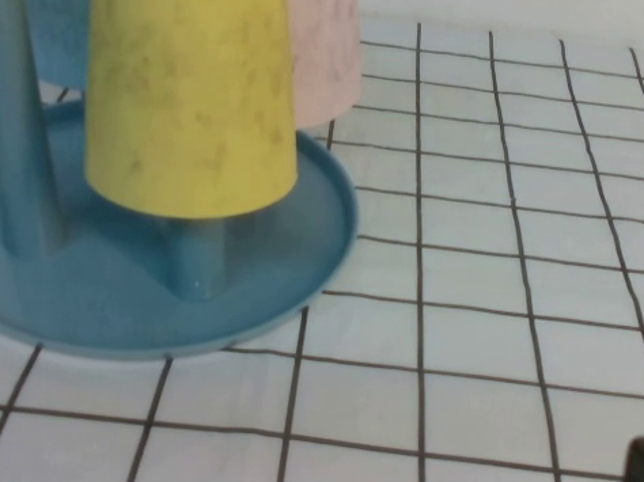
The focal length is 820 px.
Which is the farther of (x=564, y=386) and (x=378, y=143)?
(x=378, y=143)

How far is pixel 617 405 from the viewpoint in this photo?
314 mm

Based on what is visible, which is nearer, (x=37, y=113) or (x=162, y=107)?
(x=162, y=107)

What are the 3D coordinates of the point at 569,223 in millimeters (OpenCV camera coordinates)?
(123, -9, 404)

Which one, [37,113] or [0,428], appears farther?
[37,113]

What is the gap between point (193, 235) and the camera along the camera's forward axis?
0.322 metres

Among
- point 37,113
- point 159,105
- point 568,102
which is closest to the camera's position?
point 159,105

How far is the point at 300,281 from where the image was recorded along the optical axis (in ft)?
1.152

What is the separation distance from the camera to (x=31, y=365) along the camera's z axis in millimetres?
308

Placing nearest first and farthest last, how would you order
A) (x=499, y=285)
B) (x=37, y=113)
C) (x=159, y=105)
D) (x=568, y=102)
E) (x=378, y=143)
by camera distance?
(x=159, y=105) → (x=37, y=113) → (x=499, y=285) → (x=378, y=143) → (x=568, y=102)

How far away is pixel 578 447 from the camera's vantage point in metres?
0.297

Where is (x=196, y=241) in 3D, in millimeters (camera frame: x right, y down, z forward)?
(-49, 0, 324)

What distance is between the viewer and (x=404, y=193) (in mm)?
412

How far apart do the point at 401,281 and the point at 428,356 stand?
0.045 meters

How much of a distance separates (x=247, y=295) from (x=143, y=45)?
0.401ft

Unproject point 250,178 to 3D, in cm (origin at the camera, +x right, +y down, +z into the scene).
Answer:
(-2.4, -2.1, 28.1)

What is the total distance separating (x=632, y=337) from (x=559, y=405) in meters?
0.056

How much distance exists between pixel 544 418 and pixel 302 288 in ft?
0.365

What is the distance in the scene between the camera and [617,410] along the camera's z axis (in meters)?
0.312

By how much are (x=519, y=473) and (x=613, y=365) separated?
0.239 ft

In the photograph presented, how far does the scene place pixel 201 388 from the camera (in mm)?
305

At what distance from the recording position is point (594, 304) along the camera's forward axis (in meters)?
0.358

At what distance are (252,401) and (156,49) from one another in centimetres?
12.8
